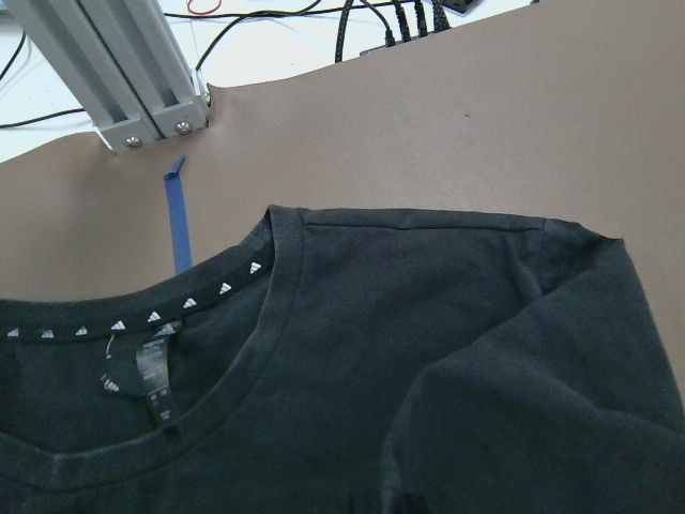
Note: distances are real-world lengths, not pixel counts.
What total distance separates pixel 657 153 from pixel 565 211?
0.216ft

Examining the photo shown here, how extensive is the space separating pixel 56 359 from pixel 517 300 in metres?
0.233

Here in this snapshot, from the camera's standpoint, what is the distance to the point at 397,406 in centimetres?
22.0

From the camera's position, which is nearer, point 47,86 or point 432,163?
point 432,163

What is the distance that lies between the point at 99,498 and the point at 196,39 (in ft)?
1.579

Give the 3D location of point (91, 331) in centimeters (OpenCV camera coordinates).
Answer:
(-13.2, 4.0, 25.9)

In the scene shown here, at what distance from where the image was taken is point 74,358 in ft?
0.829

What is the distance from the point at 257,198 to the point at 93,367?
4.92 inches

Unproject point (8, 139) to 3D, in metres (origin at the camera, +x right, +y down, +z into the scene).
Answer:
(-0.345, -0.119, 0.506)

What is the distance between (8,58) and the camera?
57.4 centimetres

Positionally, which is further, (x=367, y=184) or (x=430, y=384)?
(x=367, y=184)

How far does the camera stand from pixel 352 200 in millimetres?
284

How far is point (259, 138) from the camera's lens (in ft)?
1.031

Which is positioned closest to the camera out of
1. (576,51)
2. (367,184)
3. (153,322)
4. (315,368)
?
(315,368)

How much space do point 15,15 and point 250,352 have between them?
0.648ft

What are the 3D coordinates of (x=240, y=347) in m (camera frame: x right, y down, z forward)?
(-0.051, 0.045, 0.244)

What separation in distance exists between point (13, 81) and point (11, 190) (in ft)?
1.038

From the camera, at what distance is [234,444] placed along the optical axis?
0.722 feet

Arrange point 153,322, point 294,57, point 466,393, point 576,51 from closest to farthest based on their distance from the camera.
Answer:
point 466,393 → point 153,322 → point 576,51 → point 294,57

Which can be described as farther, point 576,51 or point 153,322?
point 576,51

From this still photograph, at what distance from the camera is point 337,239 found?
0.263 m

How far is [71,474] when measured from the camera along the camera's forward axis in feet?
0.728

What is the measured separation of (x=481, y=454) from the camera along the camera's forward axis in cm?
20.1
